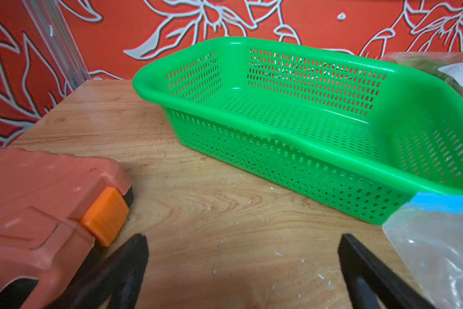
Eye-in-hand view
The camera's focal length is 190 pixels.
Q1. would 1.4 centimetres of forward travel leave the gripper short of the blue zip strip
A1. Yes.

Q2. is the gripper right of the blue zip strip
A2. No.

